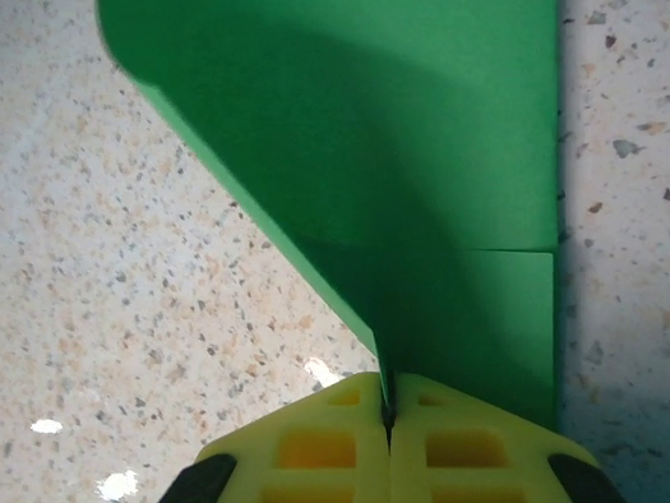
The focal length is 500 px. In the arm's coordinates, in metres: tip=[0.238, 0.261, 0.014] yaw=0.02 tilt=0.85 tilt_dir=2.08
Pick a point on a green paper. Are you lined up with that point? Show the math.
Green paper: at (394, 134)
Where the gripper would land, going straight down: (407, 398)
Gap right in the picture ≈ 0.003 m
Gap up in the picture ≈ 0.053 m
Picture right, in the arm's axes = (cos(yaw), sin(yaw)) = (cos(0.02), sin(0.02)) = (1.000, 0.020)
Picture up, in the arm's axes = (-sin(yaw), cos(yaw)) = (-0.020, 1.000)
Move = gap right × picture right + gap up × picture up = 0.003 × (1.000, 0.020) + 0.053 × (-0.020, 1.000) = (0.002, 0.053) m
Goal = tip + move = (0.238, 0.261) + (0.002, 0.053) = (0.240, 0.314) m
Distance to move = √(0.002² + 0.053²) = 0.053 m
Lined up (within 0.02 m)? 0.053 ≥ 0.02, so no
